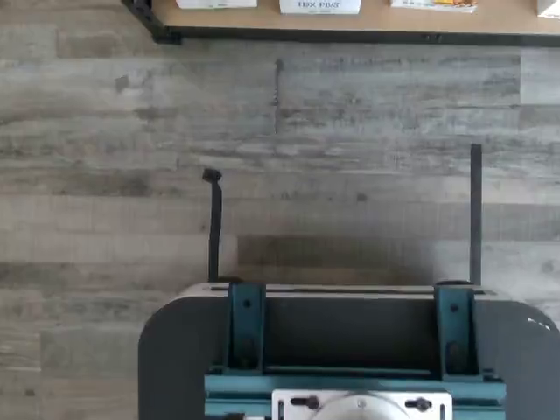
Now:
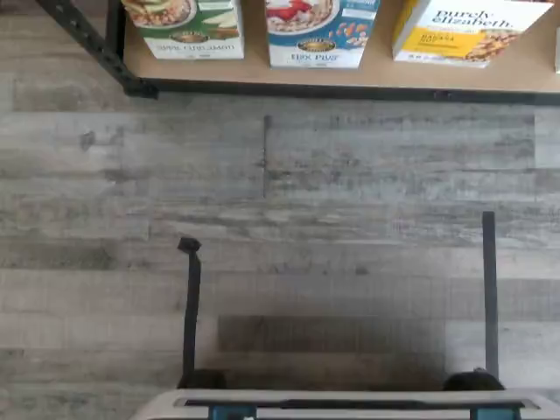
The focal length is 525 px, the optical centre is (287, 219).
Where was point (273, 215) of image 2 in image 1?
[284, 149]
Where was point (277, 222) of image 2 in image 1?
[288, 155]
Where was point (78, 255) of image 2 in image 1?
[117, 183]
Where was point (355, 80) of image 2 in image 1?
[356, 25]
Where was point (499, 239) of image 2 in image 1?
[485, 168]
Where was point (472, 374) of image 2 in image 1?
[452, 281]
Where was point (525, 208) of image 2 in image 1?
[509, 140]
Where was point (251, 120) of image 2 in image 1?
[264, 63]
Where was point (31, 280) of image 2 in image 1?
[79, 205]
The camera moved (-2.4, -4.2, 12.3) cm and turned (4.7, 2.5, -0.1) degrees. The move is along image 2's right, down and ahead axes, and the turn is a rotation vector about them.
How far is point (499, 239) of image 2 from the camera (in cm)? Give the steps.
In image 1: (485, 168)
Lens distortion: small
With the camera's turn undone = (485, 168) rotated by (-4.7, -2.5, 0.1) degrees = (458, 212)
Disparity in x = 458 - 499 = -41 px
Pixels from centre = 458 - 287 = 171 px
Depth = (focal length * move right - pixels from centre * move ahead) / disparity = (525 * (-2.4) - 171 * 12.3) / (-41) = (-1260 - 2103.3) / (-41) = -3363.3 / (-41) = 82.0 cm
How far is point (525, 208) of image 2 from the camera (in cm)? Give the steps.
In image 1: (509, 140)
Lens distortion: small
With the camera's turn undone = (509, 140) rotated by (-4.7, -2.5, 0.1) degrees = (481, 185)
Disparity in x = 481 - 525 = -44 px
Pixels from centre = 481 - 287 = 194 px
Depth = (focal length * move right - pixels from centre * move ahead) / disparity = (525 * (-2.4) - 194 * 12.3) / (-44) = (-1260 - 2386.2) / (-44) = -3646.2 / (-44) = 82.9 cm
